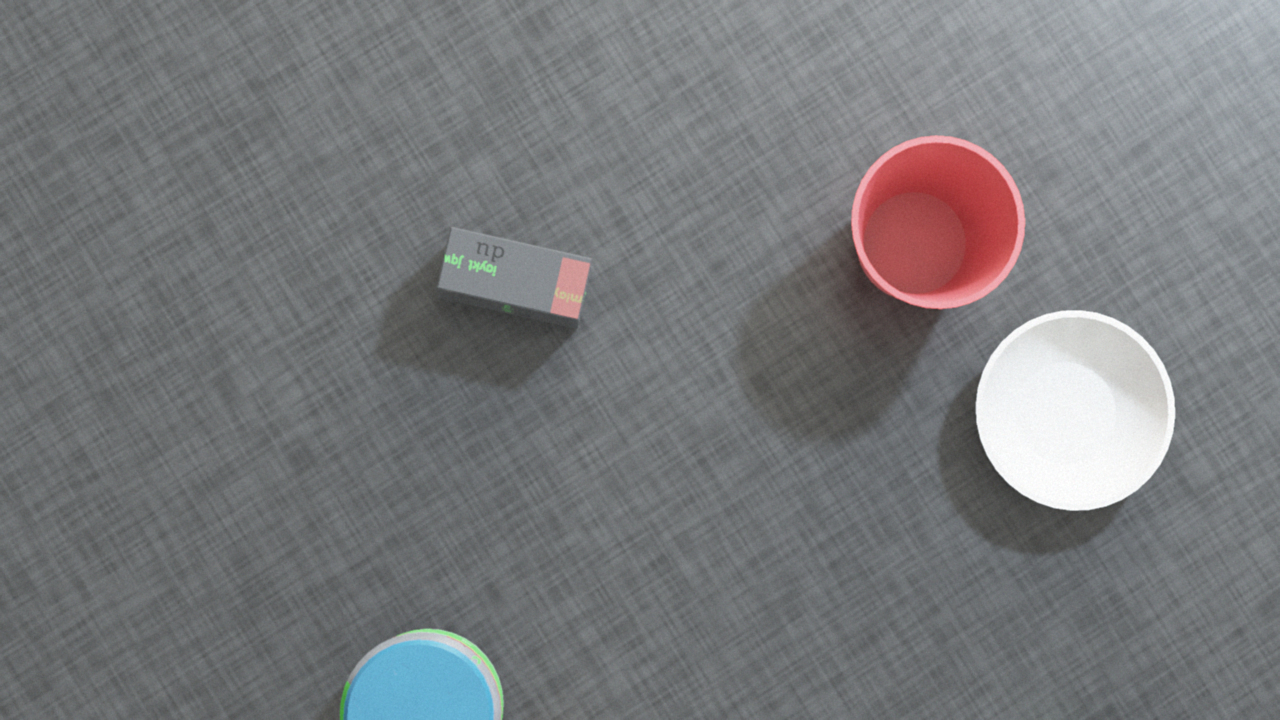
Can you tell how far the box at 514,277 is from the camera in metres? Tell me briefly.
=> 1.34 m.
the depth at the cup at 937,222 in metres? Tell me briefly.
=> About 1.40 m from the camera.
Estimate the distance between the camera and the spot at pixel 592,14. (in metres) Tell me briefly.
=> Somewhere near 1.41 m.
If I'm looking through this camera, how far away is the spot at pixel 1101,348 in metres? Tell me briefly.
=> About 1.39 m from the camera.
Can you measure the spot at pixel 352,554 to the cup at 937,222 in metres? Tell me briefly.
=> Best guess: 0.35 m.
